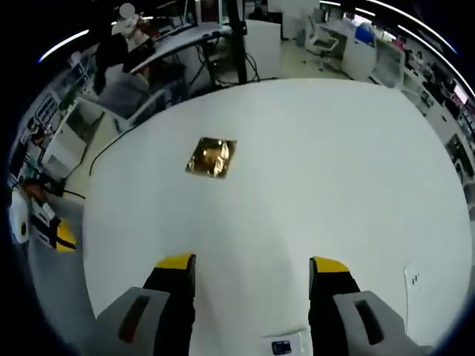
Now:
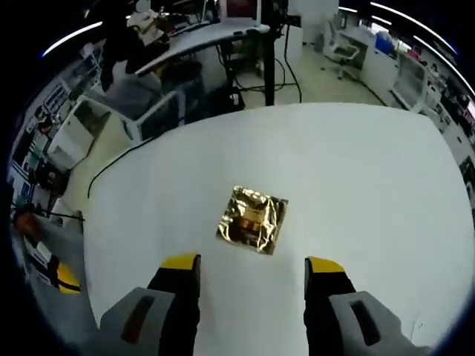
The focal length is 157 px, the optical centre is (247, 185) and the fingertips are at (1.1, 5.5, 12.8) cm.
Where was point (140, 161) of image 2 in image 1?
[132, 145]
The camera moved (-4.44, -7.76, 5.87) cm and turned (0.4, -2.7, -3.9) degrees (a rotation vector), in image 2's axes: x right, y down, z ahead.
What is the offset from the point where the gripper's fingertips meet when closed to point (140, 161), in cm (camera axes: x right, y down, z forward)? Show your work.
Match in image 1: (132, 145)
Lens distortion: too large to triangulate
Depth by eye ≈ 21.9 cm
Right of the camera ≈ -18.2 cm
Down from the camera ≈ -4.2 cm
Offset = (right, down, depth) − fingertips = (-18.2, -4.2, 21.9) − (1.1, 5.5, 12.8) = (-19.3, -9.7, 9.1) cm
Is that point where the fingertips would close? no
